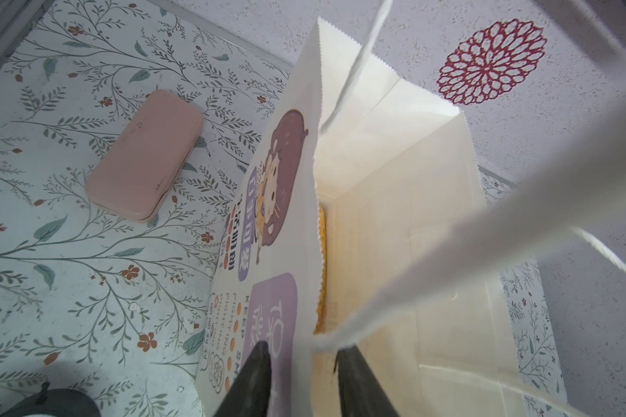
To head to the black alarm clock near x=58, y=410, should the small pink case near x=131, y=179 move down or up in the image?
Down.
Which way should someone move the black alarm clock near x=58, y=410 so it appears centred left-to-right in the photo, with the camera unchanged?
Right.
